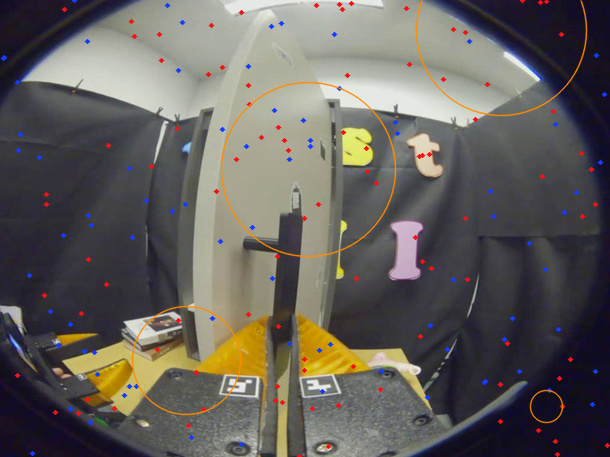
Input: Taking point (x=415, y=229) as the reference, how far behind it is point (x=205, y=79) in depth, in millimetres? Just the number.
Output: 361
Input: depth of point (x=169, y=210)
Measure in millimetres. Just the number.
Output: 732
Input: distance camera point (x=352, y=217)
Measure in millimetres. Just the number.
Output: 708
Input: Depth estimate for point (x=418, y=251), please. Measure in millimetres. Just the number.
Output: 687
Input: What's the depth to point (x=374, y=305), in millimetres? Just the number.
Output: 676
